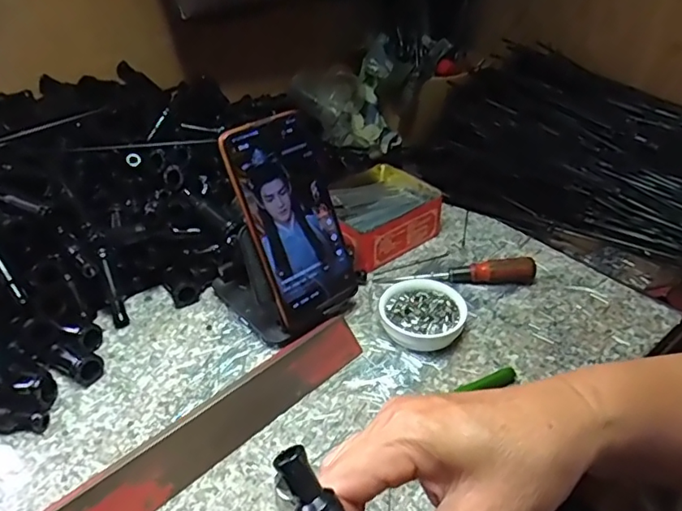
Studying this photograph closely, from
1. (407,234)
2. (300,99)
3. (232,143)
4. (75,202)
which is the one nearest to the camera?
(232,143)

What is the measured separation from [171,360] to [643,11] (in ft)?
2.316

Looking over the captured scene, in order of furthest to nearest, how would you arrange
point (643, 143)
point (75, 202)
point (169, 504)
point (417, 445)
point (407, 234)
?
point (643, 143), point (407, 234), point (75, 202), point (169, 504), point (417, 445)

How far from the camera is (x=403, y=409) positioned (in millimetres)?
232

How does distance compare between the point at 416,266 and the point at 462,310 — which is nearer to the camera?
the point at 462,310

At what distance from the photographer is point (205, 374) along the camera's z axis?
440 mm

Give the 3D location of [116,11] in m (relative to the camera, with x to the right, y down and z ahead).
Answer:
(-0.258, -0.281, 0.634)

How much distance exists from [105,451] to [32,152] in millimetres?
308

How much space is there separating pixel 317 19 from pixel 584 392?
73.1 cm

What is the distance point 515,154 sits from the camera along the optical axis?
675 millimetres

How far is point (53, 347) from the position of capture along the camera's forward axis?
0.449 m

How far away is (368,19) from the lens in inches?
31.10

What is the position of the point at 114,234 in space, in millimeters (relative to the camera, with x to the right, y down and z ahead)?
(-202, -19, 492)

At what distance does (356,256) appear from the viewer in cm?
53.4

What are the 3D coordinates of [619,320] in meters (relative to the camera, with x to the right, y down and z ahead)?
(0.253, 0.059, 0.480)

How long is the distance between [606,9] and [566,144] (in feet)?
0.843

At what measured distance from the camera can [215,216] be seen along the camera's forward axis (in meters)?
0.512

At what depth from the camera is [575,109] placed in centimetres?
69.7

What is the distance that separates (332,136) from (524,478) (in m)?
0.638

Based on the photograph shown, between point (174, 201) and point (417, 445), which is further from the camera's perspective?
point (174, 201)

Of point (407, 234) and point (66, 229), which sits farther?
point (407, 234)

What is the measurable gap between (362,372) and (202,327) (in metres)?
0.152

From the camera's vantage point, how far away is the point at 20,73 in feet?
1.962
